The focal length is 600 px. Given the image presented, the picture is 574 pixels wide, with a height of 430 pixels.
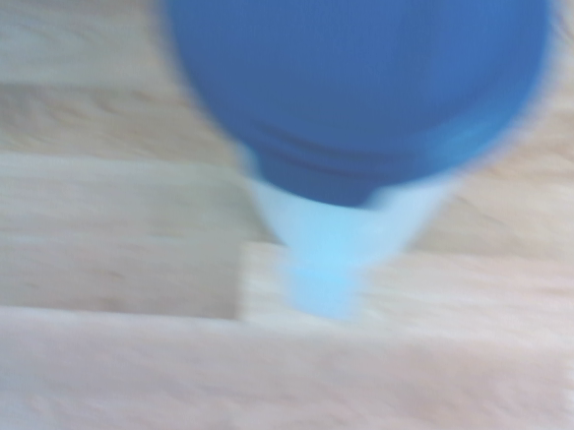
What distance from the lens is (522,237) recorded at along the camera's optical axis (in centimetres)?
37.6

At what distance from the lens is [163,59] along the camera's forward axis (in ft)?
1.355

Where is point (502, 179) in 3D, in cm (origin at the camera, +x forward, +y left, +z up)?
(38.5, -13.9, 2.3)

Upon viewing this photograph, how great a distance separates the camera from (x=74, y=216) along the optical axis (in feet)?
1.278

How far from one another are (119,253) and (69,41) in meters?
0.154

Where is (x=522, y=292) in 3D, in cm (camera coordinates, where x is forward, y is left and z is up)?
(36.8, -14.5, -4.8)

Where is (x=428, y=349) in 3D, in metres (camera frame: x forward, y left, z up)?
(0.362, -0.086, -0.082)

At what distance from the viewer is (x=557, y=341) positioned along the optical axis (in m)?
0.361

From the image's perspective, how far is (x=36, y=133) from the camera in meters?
0.404

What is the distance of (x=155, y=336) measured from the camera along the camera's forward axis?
36.9 centimetres

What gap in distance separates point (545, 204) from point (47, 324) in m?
0.320

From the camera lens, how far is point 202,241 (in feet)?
1.258

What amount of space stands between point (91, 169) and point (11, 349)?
0.401 ft

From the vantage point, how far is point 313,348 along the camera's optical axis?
365 millimetres

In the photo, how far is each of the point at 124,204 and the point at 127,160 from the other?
0.030 metres

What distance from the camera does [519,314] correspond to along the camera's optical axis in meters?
0.365

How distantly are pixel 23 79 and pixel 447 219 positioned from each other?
299mm

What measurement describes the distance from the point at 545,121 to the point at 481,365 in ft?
0.539
